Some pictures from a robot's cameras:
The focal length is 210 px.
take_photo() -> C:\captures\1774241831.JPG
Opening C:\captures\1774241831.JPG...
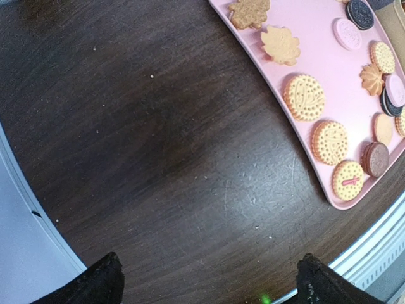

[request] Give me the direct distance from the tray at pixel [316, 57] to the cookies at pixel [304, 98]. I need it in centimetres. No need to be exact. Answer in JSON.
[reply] {"result_cm": 6}
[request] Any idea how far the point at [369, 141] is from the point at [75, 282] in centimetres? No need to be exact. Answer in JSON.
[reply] {"result_cm": 31}
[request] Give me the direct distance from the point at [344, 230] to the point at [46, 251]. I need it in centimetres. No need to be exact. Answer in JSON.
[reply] {"result_cm": 39}
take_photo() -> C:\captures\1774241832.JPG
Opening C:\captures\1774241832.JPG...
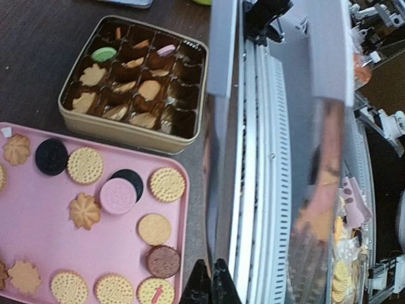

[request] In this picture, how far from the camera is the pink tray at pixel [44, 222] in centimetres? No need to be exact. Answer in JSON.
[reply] {"result_cm": 20}
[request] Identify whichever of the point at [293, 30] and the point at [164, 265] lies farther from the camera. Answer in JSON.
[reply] {"result": "point at [293, 30]"}
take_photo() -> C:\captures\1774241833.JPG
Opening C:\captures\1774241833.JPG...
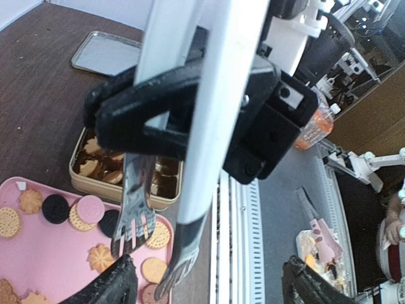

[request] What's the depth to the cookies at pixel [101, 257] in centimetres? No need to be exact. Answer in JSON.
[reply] {"result_cm": 27}
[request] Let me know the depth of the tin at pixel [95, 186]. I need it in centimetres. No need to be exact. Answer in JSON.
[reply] {"result_cm": 29}
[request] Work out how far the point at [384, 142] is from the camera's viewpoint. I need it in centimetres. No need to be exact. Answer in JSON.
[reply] {"result_cm": 192}
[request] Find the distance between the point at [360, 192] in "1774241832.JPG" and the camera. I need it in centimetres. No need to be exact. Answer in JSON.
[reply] {"result_cm": 44}
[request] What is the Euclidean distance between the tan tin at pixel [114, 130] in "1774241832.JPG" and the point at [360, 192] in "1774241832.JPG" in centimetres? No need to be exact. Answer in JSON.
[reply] {"result_cm": 55}
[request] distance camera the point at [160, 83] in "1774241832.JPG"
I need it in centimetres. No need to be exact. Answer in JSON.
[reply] {"result_cm": 28}
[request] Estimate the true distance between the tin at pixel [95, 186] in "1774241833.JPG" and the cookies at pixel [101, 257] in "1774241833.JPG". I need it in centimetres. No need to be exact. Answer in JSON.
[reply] {"result_cm": 11}
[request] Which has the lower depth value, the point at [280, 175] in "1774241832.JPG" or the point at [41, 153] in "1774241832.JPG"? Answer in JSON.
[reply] {"result": "point at [41, 153] in \"1774241832.JPG\""}
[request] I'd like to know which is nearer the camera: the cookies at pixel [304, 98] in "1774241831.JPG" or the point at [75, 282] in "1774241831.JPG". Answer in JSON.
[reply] {"result": "point at [75, 282] in \"1774241831.JPG\""}
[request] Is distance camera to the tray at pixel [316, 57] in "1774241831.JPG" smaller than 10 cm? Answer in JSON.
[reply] {"result": false}
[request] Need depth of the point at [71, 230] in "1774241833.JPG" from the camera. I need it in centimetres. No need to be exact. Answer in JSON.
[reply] {"result_cm": 27}
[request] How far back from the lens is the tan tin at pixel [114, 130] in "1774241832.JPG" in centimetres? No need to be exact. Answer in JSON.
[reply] {"result_cm": 24}
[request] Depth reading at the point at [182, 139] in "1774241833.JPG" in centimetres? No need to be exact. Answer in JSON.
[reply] {"result_cm": 8}
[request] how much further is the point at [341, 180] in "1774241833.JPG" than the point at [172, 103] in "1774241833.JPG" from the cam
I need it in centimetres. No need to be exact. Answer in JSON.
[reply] {"result_cm": 71}
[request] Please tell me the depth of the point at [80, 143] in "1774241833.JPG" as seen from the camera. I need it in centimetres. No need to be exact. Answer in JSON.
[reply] {"result_cm": 30}
